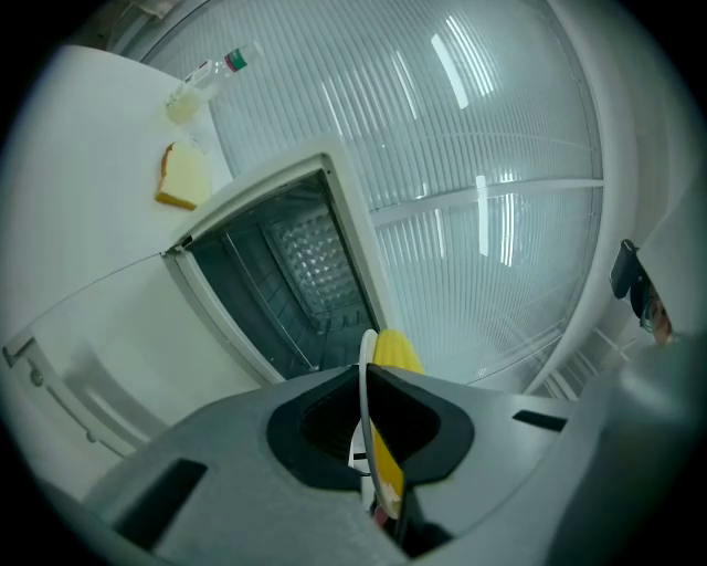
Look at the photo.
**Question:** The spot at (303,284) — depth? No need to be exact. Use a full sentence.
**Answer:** The spot at (303,284) has a depth from the camera of 46 cm.

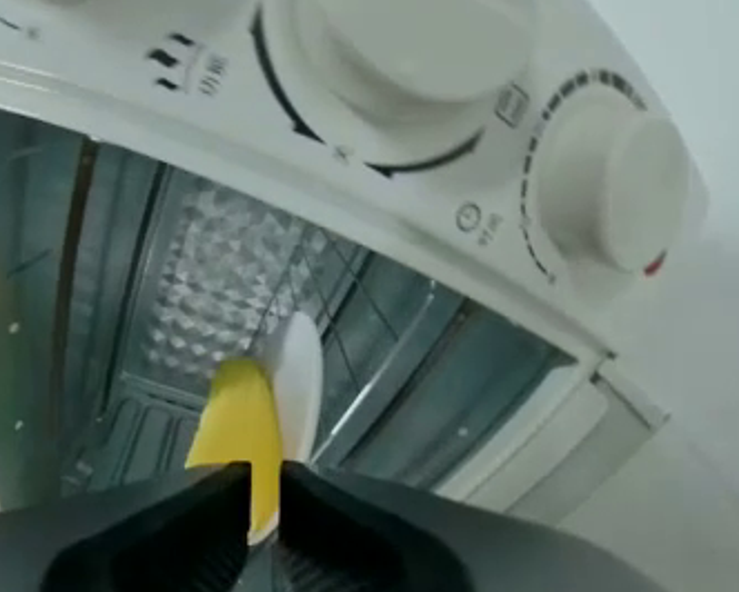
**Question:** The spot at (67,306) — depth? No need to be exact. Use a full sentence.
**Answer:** The spot at (67,306) has a depth from the camera of 11 cm.

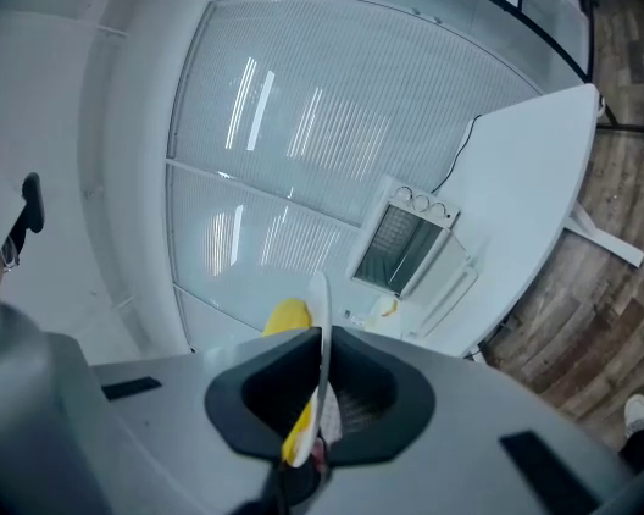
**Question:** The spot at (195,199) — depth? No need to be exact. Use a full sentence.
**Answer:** The spot at (195,199) has a depth from the camera of 102 cm.

